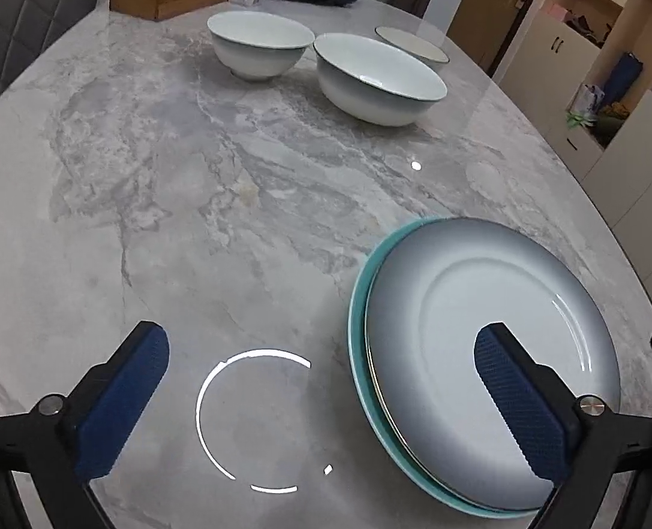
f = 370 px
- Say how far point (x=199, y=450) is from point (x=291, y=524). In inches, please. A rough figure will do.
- roughly 2 inches
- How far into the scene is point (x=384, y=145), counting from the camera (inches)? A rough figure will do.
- roughly 14 inches
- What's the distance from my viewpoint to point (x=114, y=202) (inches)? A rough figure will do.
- roughly 9 inches
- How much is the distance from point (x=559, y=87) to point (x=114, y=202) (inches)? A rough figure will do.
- roughly 127 inches
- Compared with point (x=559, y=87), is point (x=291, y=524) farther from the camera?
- no
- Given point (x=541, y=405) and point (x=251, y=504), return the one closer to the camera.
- point (x=541, y=405)
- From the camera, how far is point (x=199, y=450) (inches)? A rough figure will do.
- roughly 6 inches
